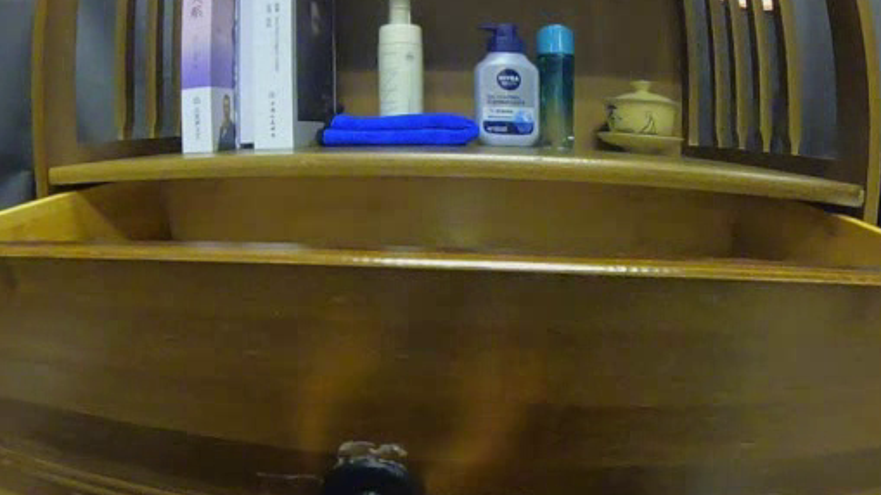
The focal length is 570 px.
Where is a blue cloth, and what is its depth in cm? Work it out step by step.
Location: (402, 128)
Endpoints: (322, 130), (476, 130)
Span in the image = 476 - 322 = 154 px
Actual span ≈ 13.0 cm
Distance = focal length * actual span / span in the image = 570 * 13.0 / 154 = 48.1 cm
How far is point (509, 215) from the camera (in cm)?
36.2
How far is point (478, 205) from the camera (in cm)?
36.3
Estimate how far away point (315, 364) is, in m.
0.145
